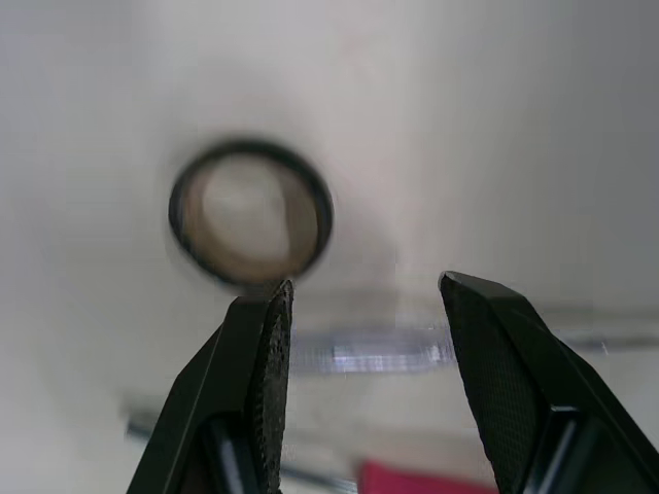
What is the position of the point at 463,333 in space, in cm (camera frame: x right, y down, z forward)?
(3.1, 2.0, 9.5)

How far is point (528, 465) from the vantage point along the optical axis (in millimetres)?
64

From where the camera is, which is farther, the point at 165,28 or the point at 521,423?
the point at 165,28

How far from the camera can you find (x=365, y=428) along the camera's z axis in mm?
124

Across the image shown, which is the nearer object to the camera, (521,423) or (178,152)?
(521,423)

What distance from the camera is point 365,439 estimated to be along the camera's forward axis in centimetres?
12.6

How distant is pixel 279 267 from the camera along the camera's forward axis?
108mm

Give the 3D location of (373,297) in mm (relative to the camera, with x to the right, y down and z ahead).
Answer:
(11, 14, 111)

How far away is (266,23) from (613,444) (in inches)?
3.86

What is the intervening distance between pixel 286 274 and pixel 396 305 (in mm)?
31

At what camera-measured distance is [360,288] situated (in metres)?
0.110

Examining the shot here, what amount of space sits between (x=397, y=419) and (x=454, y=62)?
0.322 ft

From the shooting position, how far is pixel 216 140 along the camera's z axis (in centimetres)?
9.5

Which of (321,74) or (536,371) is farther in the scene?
(321,74)

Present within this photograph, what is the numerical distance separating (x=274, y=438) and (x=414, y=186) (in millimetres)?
64

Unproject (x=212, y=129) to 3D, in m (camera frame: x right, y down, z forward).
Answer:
(-0.028, -0.028, 0.094)

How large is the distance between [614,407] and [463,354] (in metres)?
0.035

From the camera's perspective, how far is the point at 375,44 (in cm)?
8.8

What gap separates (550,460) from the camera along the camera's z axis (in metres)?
0.062

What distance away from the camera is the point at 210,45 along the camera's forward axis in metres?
0.088

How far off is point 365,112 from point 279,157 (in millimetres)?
23
